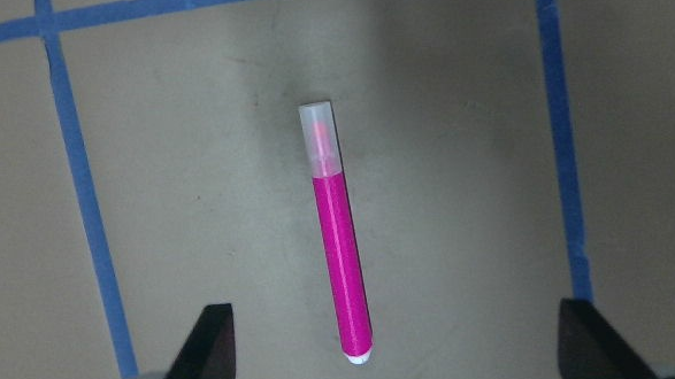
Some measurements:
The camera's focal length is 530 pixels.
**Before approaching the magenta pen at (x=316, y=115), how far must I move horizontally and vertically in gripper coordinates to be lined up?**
left: 3cm, up: 5cm

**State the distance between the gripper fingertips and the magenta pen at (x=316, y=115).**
approx. 12cm

